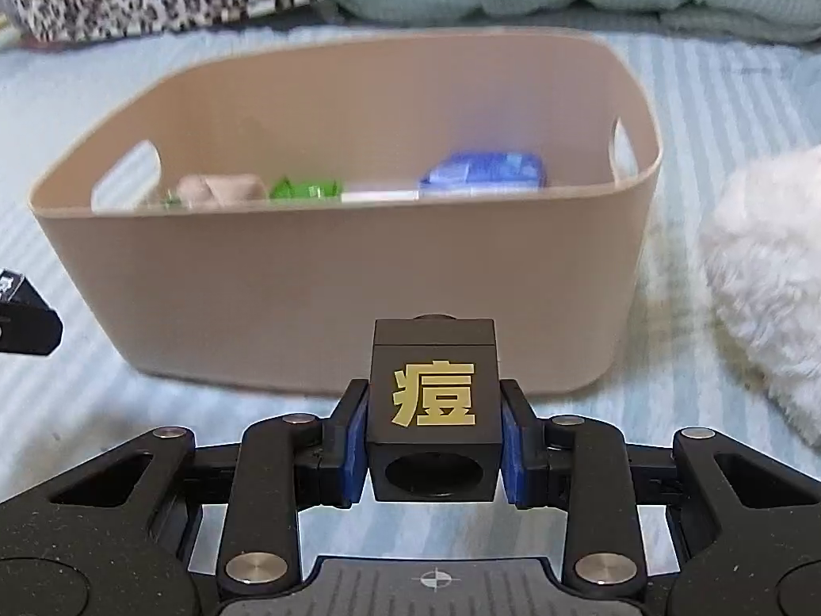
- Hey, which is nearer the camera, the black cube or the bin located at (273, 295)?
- The black cube
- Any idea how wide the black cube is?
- 1.1 inches
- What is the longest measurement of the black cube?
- 1.7 inches
